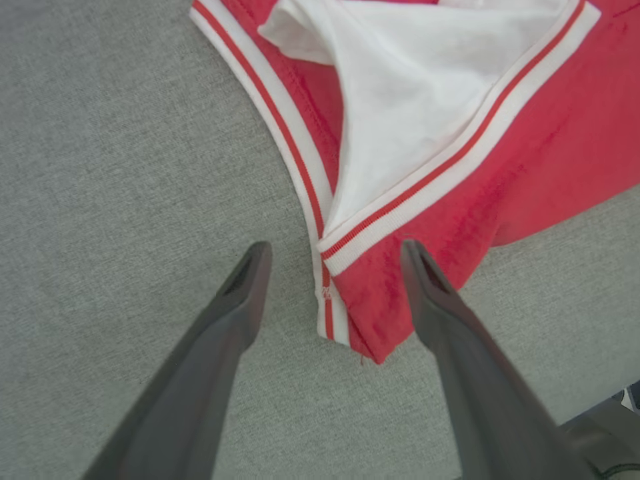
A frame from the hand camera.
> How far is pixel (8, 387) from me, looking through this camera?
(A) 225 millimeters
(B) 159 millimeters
(B) 159 millimeters
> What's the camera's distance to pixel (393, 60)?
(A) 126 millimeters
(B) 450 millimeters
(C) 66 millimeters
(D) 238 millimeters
(A) 126 millimeters
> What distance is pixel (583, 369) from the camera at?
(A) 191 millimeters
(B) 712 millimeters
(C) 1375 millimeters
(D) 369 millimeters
(A) 191 millimeters
